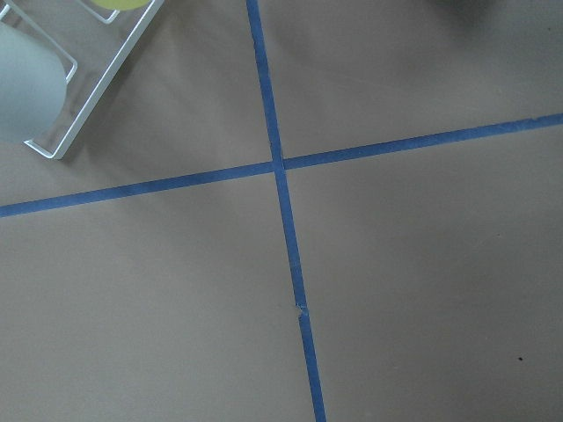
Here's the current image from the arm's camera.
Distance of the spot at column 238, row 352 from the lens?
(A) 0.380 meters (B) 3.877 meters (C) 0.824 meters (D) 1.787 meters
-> (A) 0.380 meters
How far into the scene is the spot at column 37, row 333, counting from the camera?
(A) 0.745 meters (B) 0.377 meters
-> (B) 0.377 meters
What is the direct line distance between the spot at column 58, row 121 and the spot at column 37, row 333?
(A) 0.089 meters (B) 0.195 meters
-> (B) 0.195 meters
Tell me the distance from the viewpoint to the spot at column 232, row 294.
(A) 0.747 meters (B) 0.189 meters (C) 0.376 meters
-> (C) 0.376 meters
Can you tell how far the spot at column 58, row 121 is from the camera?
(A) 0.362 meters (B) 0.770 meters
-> (A) 0.362 meters
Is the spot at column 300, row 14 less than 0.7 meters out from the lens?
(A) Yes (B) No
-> (A) Yes
